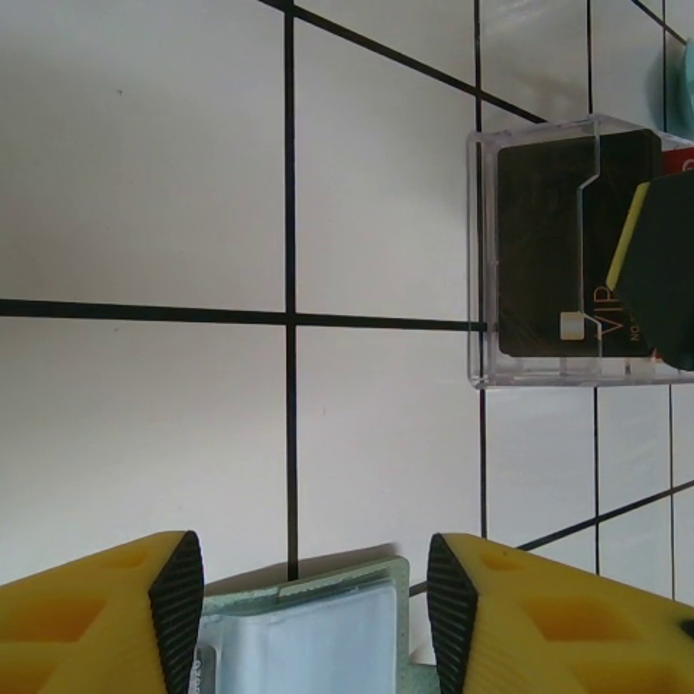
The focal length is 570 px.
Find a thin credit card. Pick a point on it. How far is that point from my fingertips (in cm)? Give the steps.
Where the fingertips would meet: at (315, 558), depth ≈ 9.4 cm
Thin credit card: at (558, 230), depth ≈ 21.8 cm
Forward = object depth - fingertip depth = 21.8 - 9.4 = 12.4 cm
Right of the fingertips ≈ 9.5 cm
Down from the fingertips ≈ -8.0 cm
Total distance = sqrt(forward^2 + right^2 + down^2) = sqrt(12.4^2 + 9.5^2 + (-8.0)^2) = 17.6 cm
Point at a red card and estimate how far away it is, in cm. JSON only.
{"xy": [674, 158], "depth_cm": 22.1}
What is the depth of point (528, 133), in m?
0.24
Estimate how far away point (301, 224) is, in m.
0.18
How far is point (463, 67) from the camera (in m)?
0.24
